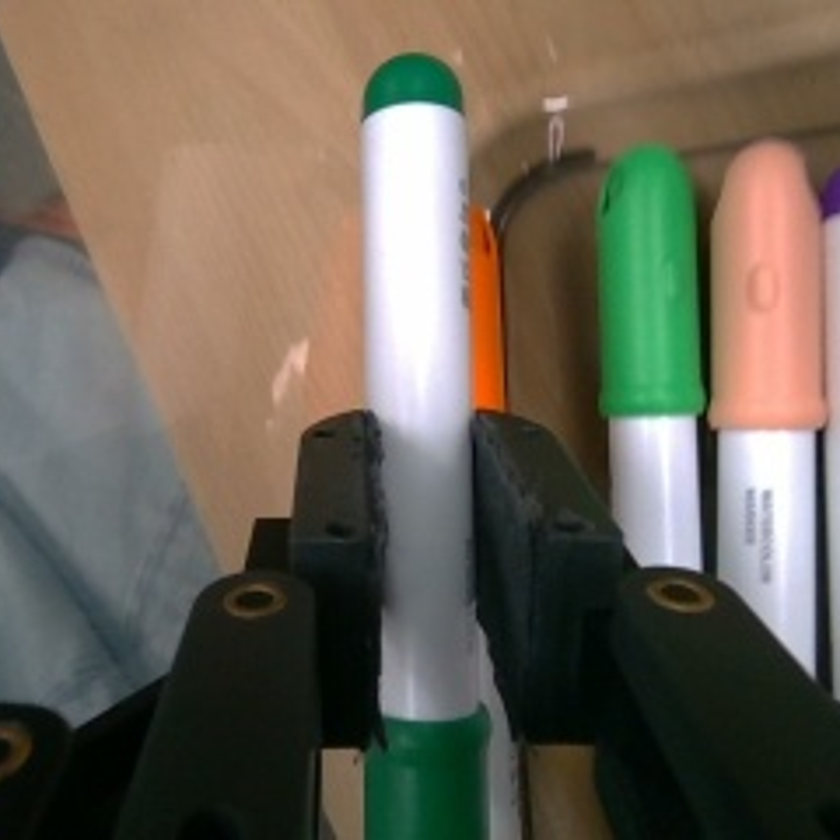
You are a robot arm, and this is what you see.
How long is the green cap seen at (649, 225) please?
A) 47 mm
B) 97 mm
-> A
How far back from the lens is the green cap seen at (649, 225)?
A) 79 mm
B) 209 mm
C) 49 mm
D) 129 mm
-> D
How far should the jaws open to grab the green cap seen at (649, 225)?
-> 16 mm
